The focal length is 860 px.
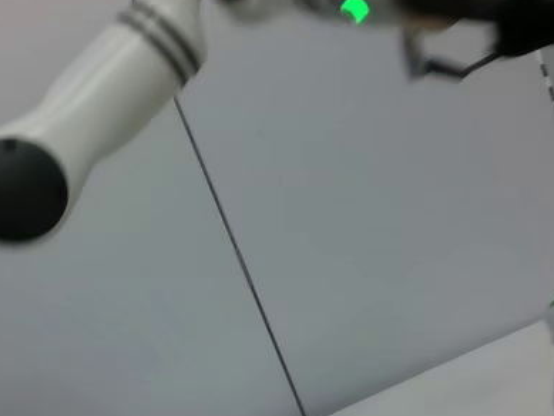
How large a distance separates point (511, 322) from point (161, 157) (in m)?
0.445

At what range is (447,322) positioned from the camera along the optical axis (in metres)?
0.992

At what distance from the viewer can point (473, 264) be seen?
0.996 metres

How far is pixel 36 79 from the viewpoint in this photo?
2.932 ft

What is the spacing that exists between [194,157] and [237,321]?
7.30 inches

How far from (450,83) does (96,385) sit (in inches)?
20.25

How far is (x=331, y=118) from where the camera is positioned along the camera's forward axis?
0.961m

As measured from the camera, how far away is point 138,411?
3.025 ft

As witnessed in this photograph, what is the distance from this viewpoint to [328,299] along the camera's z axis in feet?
3.164

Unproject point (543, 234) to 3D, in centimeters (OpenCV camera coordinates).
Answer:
(30.7, 3.1, 100.9)

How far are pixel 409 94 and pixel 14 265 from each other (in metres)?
0.468

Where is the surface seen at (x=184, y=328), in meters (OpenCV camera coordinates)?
(-0.101, 0.131, 0.931)

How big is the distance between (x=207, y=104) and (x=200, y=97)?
0.035 feet

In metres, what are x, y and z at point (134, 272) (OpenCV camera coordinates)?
(-0.153, 0.070, 0.919)

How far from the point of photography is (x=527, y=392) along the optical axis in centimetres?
82.4

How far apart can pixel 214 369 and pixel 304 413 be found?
0.378ft

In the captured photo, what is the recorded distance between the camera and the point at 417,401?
90.4cm

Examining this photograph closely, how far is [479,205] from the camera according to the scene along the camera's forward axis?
995mm
